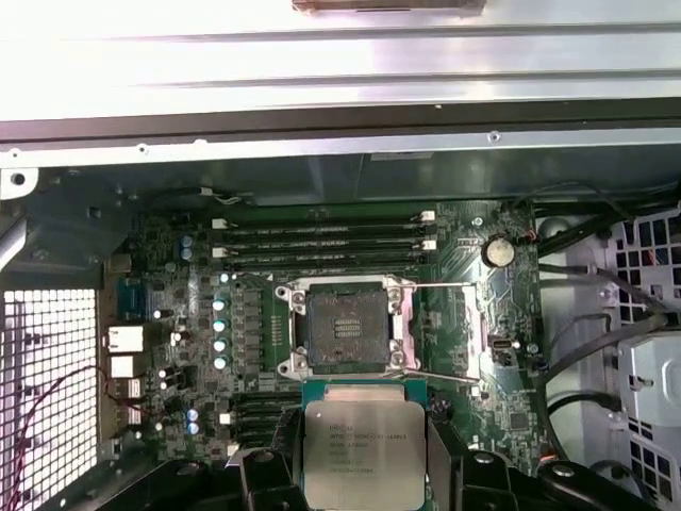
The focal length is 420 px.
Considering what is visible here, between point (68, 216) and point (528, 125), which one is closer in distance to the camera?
point (528, 125)

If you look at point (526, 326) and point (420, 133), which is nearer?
point (420, 133)

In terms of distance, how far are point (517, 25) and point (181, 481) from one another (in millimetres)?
391

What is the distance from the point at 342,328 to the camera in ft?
1.01

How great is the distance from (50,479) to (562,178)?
34.3cm

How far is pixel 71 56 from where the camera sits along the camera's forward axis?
0.34 meters

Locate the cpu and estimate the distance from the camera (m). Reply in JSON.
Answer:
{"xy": [364, 448], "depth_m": 0.148}

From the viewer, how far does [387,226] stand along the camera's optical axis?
1.023 feet

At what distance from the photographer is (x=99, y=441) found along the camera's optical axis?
269 mm

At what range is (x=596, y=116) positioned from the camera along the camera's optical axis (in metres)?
0.16

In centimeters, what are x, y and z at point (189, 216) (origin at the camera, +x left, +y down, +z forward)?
(11.1, -3.3, 31.4)

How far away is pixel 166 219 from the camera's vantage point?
31.5cm

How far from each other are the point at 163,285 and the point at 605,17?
0.41 m

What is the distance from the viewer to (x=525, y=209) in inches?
12.40

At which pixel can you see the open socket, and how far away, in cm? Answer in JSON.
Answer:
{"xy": [346, 329], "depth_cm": 30.7}

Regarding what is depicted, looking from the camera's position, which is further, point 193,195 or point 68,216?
point 193,195

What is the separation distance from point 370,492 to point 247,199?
0.714 ft

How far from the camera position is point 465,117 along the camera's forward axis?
0.536ft

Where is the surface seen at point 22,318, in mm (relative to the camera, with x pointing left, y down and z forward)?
(158, 29, 209)
